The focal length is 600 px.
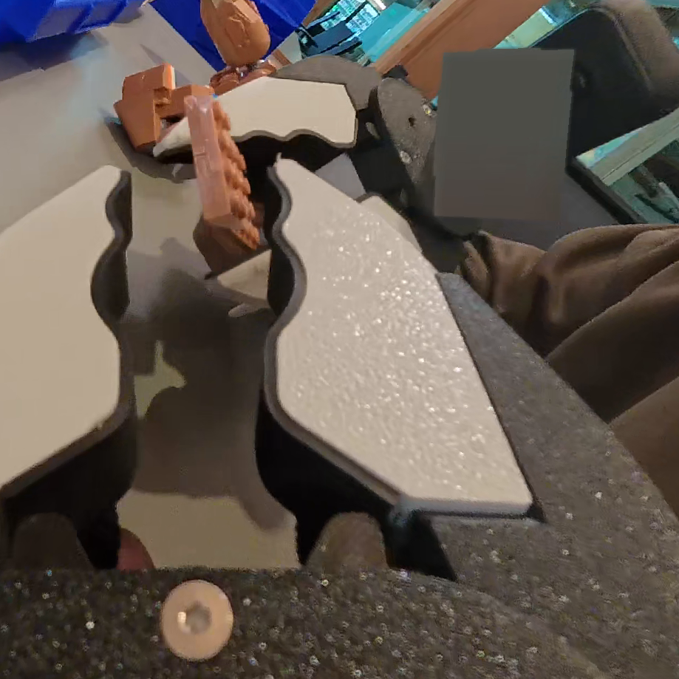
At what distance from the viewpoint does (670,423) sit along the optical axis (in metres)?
0.341

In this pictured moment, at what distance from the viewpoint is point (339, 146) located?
211mm

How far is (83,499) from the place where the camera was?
7.2 centimetres

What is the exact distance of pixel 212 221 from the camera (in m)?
0.136

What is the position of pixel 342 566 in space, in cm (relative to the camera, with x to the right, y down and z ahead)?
(-0.1, 2.0, 6.4)

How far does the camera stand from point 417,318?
92 millimetres

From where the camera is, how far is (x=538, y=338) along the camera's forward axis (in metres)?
0.452

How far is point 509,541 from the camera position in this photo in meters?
0.070

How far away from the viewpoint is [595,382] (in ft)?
1.288

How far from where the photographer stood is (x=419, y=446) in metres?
0.076
